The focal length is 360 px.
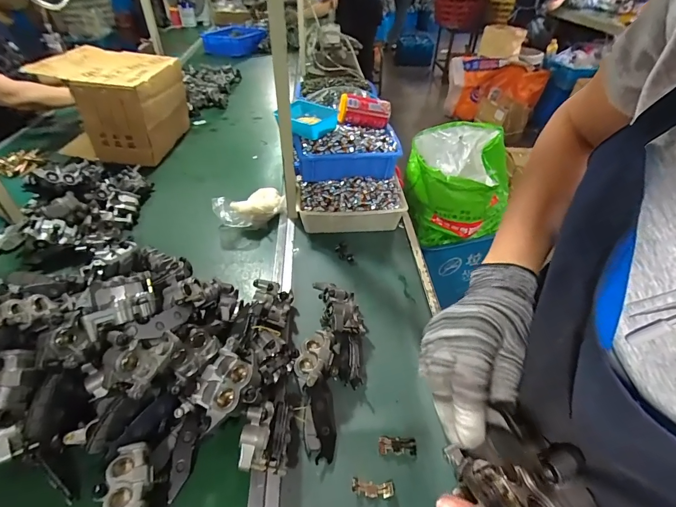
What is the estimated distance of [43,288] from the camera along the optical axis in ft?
1.865

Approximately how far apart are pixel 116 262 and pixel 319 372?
14.52 inches

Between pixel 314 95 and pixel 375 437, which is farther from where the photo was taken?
pixel 314 95

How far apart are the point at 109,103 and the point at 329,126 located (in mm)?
573

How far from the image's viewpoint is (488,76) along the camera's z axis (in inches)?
95.39

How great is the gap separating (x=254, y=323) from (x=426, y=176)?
74.5 cm

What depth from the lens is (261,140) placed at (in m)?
1.155

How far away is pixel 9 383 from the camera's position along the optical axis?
42.6 centimetres

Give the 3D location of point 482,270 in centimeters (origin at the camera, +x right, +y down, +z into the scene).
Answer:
(13.3, 1.6, 33.6)

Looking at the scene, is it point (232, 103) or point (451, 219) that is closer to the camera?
point (451, 219)

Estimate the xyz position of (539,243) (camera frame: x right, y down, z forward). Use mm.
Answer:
(184, -9, 332)

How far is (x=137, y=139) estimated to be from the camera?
3.238 feet

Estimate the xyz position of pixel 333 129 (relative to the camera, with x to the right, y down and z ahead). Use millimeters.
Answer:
(-9, -273, 801)

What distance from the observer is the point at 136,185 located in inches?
35.54

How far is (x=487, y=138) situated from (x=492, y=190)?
0.943 feet

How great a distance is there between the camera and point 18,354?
17.27 inches

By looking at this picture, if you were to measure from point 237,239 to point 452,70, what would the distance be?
224.7cm

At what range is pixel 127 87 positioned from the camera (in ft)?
2.933

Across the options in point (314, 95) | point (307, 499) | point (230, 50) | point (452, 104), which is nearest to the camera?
point (307, 499)

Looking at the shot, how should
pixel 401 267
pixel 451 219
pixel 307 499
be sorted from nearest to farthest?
pixel 307 499
pixel 401 267
pixel 451 219

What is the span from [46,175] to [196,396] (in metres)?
0.662

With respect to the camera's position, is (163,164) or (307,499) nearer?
(307,499)

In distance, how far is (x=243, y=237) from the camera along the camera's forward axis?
0.824m
